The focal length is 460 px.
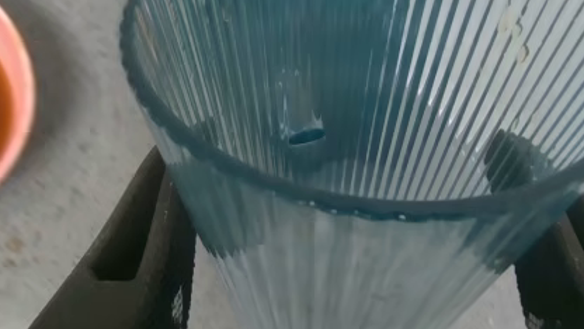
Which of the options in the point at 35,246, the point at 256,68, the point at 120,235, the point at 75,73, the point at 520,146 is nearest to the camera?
the point at 120,235

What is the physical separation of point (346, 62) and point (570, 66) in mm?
63

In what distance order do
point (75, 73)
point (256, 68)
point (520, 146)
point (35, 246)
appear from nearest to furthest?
point (520, 146)
point (256, 68)
point (35, 246)
point (75, 73)

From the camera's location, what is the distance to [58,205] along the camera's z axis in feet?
0.97

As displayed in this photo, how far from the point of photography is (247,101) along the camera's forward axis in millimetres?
134

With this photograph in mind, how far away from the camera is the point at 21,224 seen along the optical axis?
287 mm

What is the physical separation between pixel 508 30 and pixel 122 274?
102 mm

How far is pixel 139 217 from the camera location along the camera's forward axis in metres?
0.09

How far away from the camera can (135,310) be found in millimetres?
73

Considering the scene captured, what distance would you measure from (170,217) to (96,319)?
0.97 inches

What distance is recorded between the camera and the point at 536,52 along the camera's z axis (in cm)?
10.4

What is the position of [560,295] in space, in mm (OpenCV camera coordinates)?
(50, 25, 83)

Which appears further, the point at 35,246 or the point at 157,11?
the point at 35,246

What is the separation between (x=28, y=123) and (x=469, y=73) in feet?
0.69

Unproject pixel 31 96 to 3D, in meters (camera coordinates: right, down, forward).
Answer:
(-0.131, -0.034, 0.234)

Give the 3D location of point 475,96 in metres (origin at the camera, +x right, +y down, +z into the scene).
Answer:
(0.050, -0.019, 0.122)

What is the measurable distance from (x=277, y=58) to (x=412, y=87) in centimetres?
4.1

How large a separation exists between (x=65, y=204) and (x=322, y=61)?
0.755 ft

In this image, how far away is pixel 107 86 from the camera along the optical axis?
32.0 cm

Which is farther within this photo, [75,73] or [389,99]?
[75,73]

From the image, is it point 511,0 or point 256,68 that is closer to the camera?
point 511,0

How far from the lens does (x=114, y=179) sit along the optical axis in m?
0.31

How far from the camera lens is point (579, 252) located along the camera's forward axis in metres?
0.08
